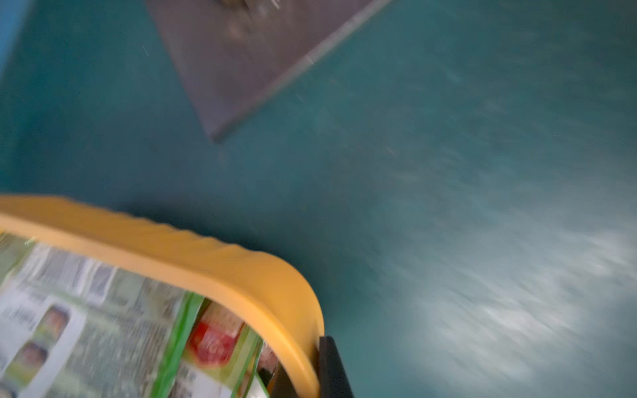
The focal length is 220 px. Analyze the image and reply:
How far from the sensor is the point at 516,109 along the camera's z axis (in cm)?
10.4

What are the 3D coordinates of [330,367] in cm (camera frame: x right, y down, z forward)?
(0.5, 4.7, 7.2)

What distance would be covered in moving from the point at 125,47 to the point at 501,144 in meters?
0.24

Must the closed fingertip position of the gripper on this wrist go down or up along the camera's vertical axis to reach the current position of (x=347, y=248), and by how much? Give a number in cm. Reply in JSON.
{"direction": "up", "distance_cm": 3.0}

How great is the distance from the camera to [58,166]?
0.19 metres

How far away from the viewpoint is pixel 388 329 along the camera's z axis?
127mm

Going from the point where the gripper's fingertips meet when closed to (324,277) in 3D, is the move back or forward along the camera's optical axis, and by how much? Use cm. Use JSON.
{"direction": "forward", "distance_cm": 4.0}

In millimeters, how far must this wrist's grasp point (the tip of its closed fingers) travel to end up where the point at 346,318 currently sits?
43

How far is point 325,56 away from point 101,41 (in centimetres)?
17.0

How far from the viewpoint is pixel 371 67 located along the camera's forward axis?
11.8cm

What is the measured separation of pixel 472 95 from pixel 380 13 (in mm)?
60

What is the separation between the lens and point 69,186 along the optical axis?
0.18m

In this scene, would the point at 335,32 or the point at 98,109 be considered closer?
the point at 335,32

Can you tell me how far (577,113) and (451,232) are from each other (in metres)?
0.07

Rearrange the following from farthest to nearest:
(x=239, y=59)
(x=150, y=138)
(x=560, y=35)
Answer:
(x=150, y=138)
(x=239, y=59)
(x=560, y=35)

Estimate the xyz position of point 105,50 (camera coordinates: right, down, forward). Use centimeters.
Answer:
(-15.2, -11.1, 16.2)

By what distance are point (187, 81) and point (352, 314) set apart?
0.17m

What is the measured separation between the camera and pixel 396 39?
114 mm

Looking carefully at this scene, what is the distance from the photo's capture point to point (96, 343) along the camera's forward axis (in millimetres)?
104

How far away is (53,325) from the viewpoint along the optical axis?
0.11m

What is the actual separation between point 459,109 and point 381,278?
91 mm

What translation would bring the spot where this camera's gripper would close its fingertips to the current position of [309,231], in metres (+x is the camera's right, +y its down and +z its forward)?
(-0.003, -0.039, 0.040)

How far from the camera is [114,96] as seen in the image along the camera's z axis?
0.16 m

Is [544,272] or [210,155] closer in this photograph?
[544,272]

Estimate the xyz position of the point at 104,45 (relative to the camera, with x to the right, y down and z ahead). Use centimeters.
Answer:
(-15.3, -11.3, 16.2)

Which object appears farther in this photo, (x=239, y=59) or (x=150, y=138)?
(x=150, y=138)

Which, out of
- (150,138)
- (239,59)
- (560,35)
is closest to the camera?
(560,35)
